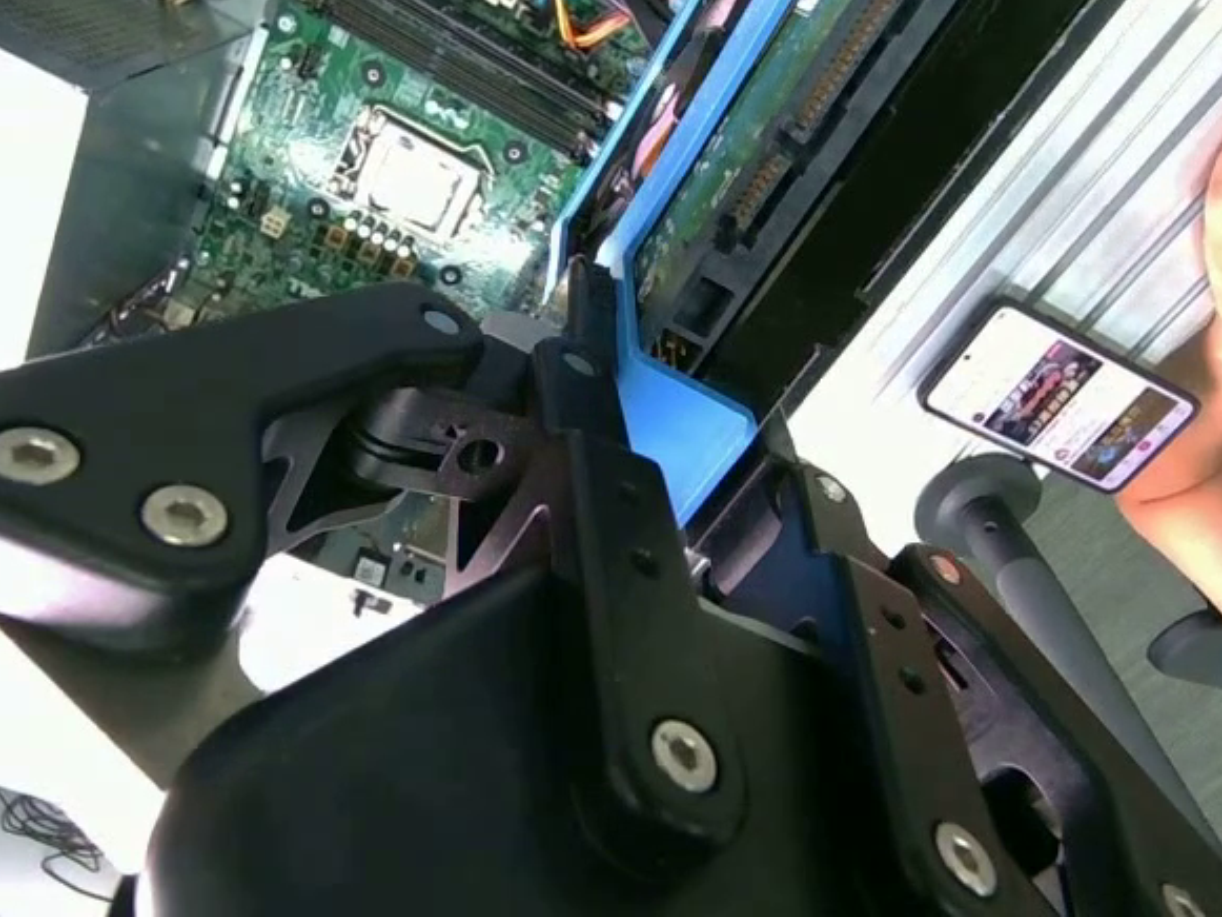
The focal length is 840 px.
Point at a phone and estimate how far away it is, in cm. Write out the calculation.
Pixel: (1025, 381)
Endpoints: (1030, 457), (1088, 340)
Span in the image = sqrt((1088 - 1030)^2 + (457 - 340)^2) = 131 px
Physical span ≈ 8.0 cm
Distance from the camera = focal length * physical span / span in the image = 840 * 8.0 / 131 = 51.3 cm
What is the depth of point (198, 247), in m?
0.43
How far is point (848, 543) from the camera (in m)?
0.11
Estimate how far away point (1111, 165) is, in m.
0.43
